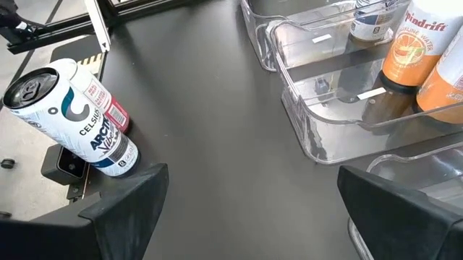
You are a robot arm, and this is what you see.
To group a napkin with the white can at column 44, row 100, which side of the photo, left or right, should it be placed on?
left
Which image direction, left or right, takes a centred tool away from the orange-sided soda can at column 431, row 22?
left
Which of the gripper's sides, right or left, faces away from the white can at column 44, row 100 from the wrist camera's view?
right
